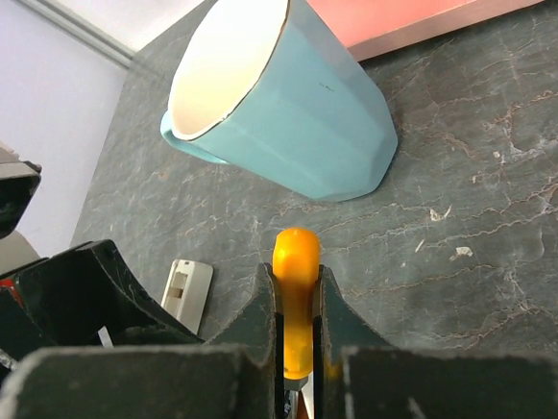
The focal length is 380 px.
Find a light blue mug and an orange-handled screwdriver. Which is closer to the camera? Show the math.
Light blue mug: at (272, 100), depth ~ 14.5 cm
Orange-handled screwdriver: at (298, 245), depth ~ 11.9 cm
Comparison: 11.9 < 14.5
Closer to the camera: orange-handled screwdriver
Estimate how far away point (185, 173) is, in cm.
39.5
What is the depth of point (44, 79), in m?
0.624
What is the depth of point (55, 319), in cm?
18.8
